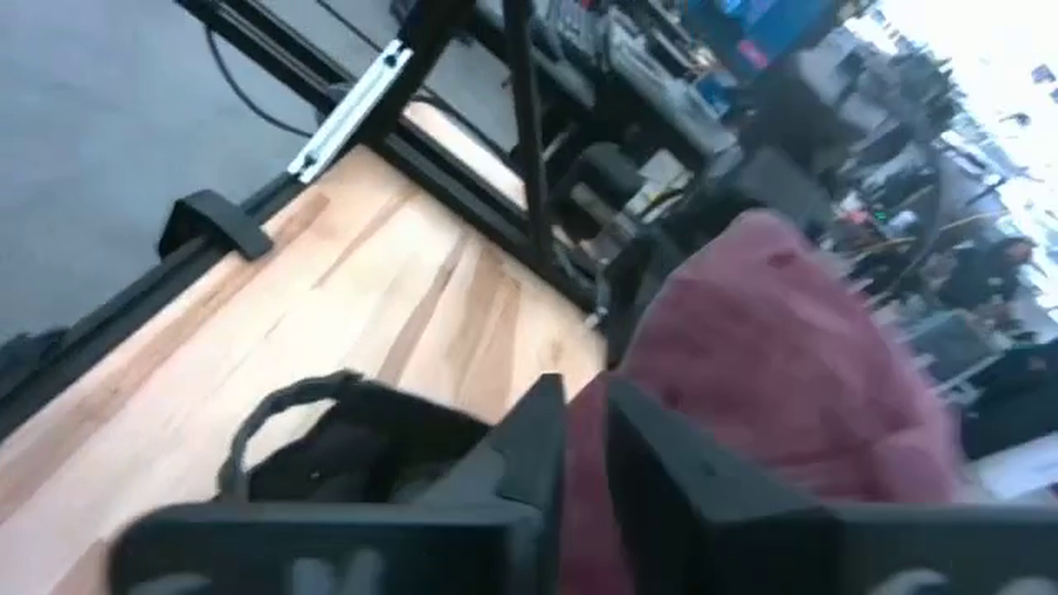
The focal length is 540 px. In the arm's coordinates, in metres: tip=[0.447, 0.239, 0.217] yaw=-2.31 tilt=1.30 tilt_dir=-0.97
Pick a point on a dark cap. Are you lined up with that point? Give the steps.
Dark cap: at (356, 456)
Where the gripper would land if it went straight down: below the image
Error right in the image ≈ 0.026 m
Error up in the image ≈ 0.092 m
Image right, in the arm's axes = (cos(yaw), sin(yaw)) = (cos(-2.31), sin(-2.31)) = (-0.674, -0.739)
Image up, in the arm's axes = (-sin(yaw), cos(yaw)) = (0.739, -0.674)
Move = error right × image right + error up × image up = 0.026 × (-0.674, -0.739) + 0.092 × (0.739, -0.674) = (0.050, -0.081) m
Goal = tip + move = (0.447, 0.239) + (0.050, -0.081) = (0.497, 0.158) m
Length of the move = √(0.050² + (-0.081)²) = 0.095 m
Lined up (within 0.02 m)? 0.095 ≥ 0.02, so no
